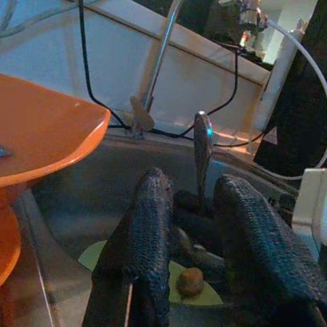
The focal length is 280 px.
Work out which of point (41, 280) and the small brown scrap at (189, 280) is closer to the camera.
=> point (41, 280)
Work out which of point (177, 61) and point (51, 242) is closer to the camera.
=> point (51, 242)
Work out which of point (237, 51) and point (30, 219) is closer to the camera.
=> point (30, 219)
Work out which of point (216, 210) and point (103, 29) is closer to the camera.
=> point (216, 210)
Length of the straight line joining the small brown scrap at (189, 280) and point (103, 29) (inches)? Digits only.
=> 18.2
